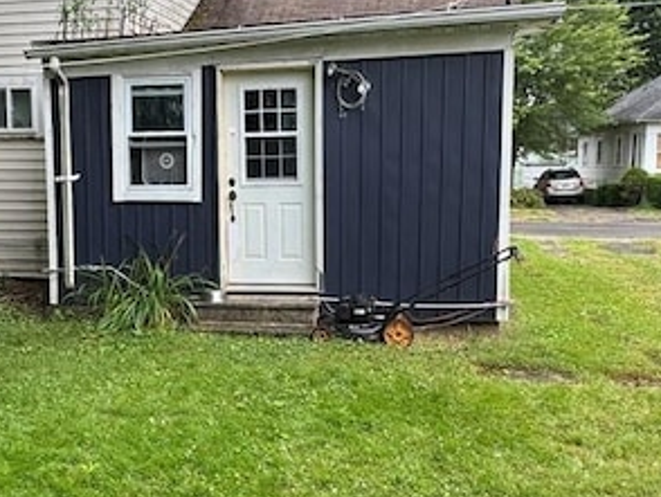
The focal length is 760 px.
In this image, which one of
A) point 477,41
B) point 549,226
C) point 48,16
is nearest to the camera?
point 477,41

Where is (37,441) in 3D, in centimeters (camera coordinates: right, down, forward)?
(-165, 109, 411)

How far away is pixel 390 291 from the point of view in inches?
266

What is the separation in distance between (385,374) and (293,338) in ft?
4.40

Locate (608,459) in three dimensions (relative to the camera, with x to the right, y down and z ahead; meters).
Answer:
(1.44, 1.11, 4.15)

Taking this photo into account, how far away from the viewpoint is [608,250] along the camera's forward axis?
13.7 meters

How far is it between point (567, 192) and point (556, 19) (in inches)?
884

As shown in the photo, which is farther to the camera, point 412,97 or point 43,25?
point 43,25

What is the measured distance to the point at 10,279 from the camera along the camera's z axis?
9.05 metres

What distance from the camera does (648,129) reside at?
2795cm

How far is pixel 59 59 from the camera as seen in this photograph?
22.9 feet

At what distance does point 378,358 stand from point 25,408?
8.72 ft

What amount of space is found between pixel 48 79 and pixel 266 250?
2.67 metres

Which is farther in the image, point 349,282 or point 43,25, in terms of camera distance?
point 43,25

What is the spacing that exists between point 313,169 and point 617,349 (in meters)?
2.95

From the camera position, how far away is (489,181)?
21.4 ft

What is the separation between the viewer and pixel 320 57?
6694 mm

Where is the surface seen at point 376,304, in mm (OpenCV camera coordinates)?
(383, 492, 6706)

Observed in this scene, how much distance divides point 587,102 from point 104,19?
68.6 feet

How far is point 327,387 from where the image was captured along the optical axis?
5213 mm

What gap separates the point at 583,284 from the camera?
9596 millimetres

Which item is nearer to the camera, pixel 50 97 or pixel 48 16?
pixel 50 97

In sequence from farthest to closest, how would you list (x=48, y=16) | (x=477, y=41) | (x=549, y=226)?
(x=549, y=226) > (x=48, y=16) > (x=477, y=41)
